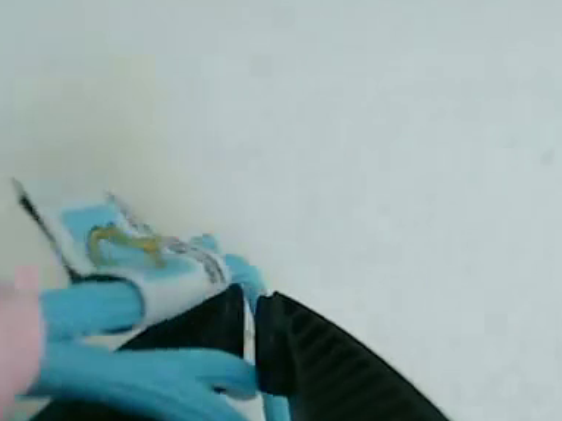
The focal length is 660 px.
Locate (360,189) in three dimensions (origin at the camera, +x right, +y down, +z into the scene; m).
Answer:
(0.026, -0.007, 0.214)

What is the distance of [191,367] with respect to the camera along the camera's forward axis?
10.8 cm

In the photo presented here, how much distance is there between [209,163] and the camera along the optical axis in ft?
0.73

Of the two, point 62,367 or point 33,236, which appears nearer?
point 62,367

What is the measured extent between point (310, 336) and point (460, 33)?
0.16 meters

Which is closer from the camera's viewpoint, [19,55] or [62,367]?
[62,367]

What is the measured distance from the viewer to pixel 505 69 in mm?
229

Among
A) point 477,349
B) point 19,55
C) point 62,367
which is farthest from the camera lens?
point 19,55

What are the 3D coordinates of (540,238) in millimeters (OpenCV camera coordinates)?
(79, 8, 200)

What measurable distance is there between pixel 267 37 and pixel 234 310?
0.14 metres

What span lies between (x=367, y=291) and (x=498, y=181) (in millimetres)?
56

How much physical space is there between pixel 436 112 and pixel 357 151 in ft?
0.10

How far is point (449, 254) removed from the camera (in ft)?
0.66

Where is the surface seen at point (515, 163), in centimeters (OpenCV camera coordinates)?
(7.5, -1.5, 21.2)

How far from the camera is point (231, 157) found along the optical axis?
0.736 ft

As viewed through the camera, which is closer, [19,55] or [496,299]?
[496,299]

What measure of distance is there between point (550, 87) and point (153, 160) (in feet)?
0.45

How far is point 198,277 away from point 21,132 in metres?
0.14

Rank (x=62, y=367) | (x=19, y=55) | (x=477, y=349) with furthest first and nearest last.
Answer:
(x=19, y=55), (x=477, y=349), (x=62, y=367)

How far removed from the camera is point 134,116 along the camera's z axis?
0.24 m

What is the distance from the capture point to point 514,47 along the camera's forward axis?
9.14 inches

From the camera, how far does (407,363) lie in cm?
18.8

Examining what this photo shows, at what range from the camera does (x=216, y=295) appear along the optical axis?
134 millimetres
